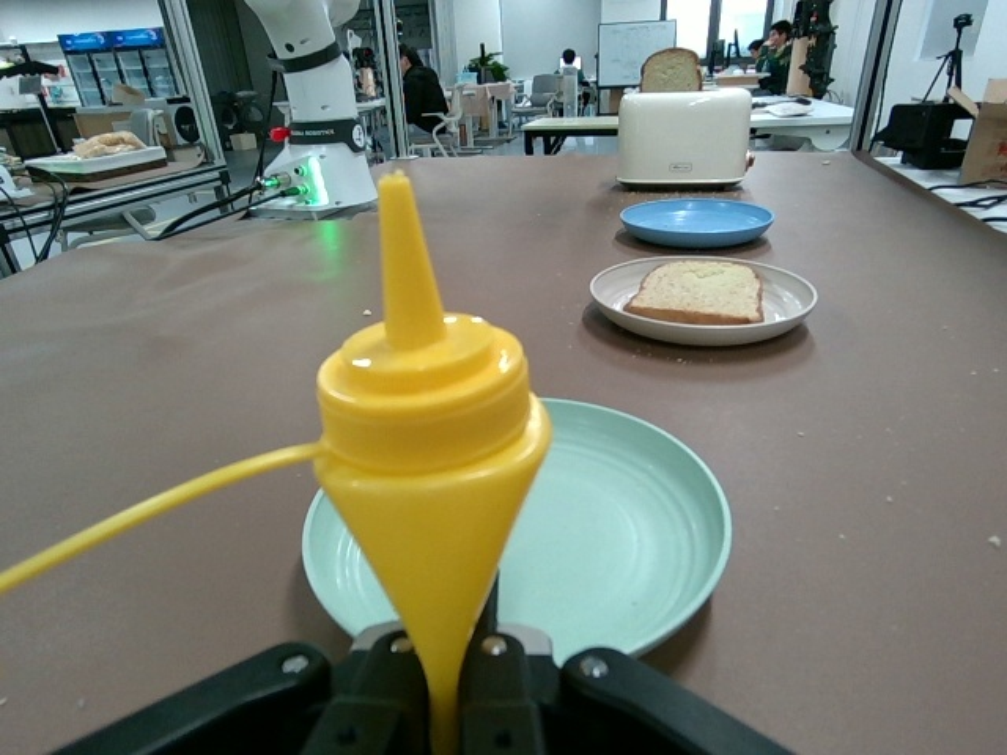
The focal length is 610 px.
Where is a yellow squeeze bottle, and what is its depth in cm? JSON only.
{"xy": [435, 425], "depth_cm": 9.0}
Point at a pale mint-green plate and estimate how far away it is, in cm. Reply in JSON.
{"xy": [617, 551], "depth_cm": 28.8}
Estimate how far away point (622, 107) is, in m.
1.105
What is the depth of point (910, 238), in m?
0.768
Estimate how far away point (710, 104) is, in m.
1.048
